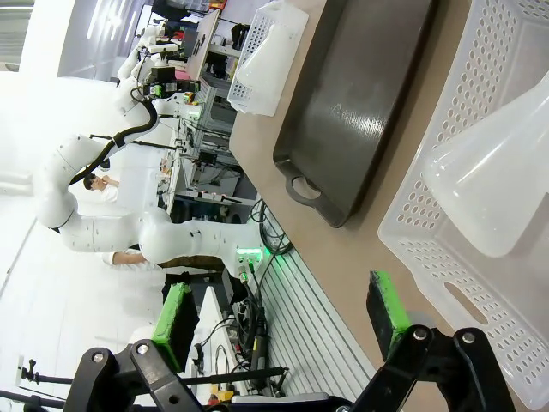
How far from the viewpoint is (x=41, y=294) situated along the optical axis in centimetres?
251.7

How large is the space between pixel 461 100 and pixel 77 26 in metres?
5.18

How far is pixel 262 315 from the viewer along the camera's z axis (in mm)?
955

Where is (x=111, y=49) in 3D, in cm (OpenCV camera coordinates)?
(-294.4, -294.8, 448.6)

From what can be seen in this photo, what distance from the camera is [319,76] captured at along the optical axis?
0.55 meters

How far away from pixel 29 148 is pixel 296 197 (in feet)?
16.17

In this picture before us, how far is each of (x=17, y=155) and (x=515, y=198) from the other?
17.714 feet

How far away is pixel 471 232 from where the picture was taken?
0.633ft

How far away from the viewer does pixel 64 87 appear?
349.1 cm

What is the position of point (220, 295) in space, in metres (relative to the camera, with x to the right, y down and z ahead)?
(-0.234, 0.345, 1.272)

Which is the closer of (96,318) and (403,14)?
(403,14)

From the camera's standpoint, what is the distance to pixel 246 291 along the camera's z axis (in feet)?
3.58

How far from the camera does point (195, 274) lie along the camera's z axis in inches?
127.10

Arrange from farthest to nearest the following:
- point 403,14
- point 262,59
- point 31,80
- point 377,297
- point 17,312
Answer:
point 31,80 → point 17,312 → point 262,59 → point 403,14 → point 377,297

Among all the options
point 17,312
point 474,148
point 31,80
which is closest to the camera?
point 474,148

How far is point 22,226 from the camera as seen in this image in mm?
3189

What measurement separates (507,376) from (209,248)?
864mm

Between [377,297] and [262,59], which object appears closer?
[377,297]

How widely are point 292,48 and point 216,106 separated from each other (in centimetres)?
233.1

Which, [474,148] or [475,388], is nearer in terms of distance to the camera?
[475,388]

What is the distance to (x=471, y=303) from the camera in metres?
0.23

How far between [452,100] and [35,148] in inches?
202.27

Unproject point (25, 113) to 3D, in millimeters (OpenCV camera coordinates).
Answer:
(-3631, -1455, 3296)
